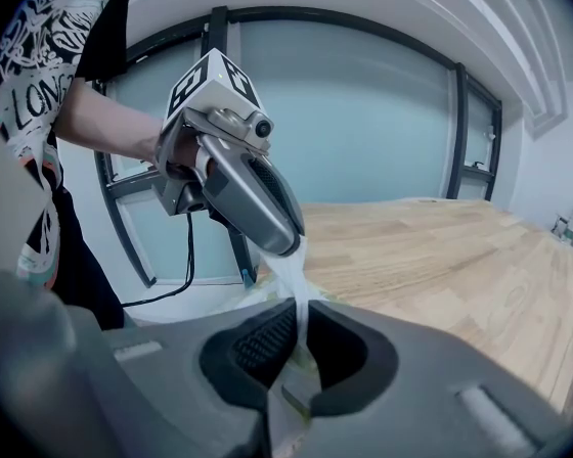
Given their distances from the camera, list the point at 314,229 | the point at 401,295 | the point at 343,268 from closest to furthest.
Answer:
the point at 401,295 → the point at 343,268 → the point at 314,229

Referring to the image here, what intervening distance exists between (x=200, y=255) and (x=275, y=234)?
1136mm

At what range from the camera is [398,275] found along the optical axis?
210 mm

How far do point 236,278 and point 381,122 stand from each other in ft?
4.839

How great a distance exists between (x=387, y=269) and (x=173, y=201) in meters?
0.316

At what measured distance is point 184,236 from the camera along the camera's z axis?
96.5 cm

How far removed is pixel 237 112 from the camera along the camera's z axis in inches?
4.85

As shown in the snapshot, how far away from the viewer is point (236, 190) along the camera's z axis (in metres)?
0.099

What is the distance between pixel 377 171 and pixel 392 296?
3.149 ft

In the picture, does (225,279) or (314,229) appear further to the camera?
(225,279)

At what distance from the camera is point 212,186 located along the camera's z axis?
0.104 m

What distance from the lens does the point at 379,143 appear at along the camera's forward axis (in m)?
0.798

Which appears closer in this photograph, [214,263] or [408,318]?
[408,318]

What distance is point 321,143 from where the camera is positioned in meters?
0.796

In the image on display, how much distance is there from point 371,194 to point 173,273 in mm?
1636

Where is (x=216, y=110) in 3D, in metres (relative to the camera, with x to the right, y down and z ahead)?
(-0.059, -0.095, 0.102)

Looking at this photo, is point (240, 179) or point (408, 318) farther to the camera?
point (408, 318)

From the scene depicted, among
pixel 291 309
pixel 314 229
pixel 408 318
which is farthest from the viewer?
pixel 314 229

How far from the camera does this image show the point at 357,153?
0.828 m

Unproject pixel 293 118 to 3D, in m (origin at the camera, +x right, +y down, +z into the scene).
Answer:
(0.028, -0.603, 0.728)

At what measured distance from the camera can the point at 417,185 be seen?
0.936 metres

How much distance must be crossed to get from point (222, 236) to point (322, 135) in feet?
2.852

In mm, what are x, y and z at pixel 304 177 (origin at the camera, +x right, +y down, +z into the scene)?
(104, -307, 882)
